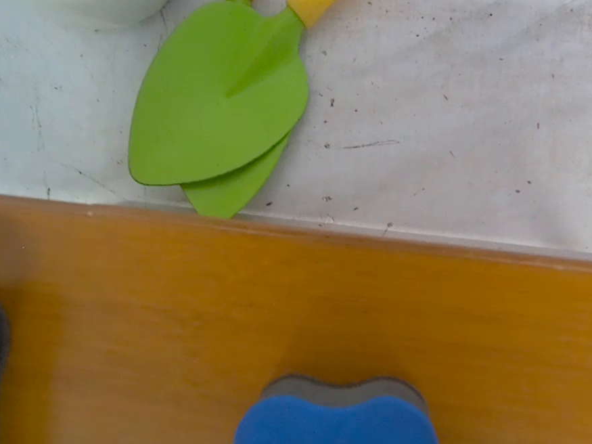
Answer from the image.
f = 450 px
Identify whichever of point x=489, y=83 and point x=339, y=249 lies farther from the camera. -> point x=489, y=83
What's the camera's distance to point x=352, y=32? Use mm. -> 250
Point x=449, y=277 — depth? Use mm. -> 96
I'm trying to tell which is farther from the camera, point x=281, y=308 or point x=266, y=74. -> point x=266, y=74
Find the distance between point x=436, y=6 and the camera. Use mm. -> 244
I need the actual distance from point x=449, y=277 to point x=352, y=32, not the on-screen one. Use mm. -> 188
